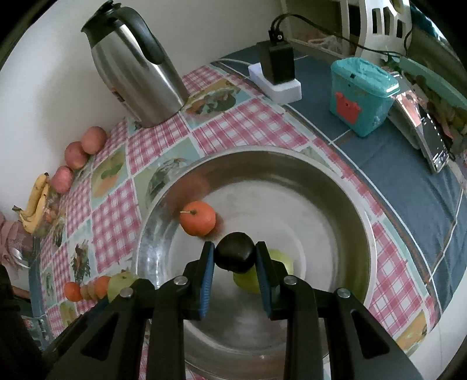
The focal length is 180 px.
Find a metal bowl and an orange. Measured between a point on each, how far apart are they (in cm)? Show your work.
Metal bowl: at (276, 195), depth ≈ 18.1 cm
Orange: at (197, 215), depth ≈ 16.9 cm
Gap in the image plane ≈ 8.2 cm
Depth gap = 18.1 − 16.9 = 1.2 cm
Distance = √(gap in the image plane² + depth gap²) = √(8.2² + 1.2²) = 8.3 cm
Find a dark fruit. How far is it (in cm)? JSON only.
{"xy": [234, 253], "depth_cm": 11.0}
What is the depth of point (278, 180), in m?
0.181
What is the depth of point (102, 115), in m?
0.338
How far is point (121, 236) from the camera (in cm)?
22.2
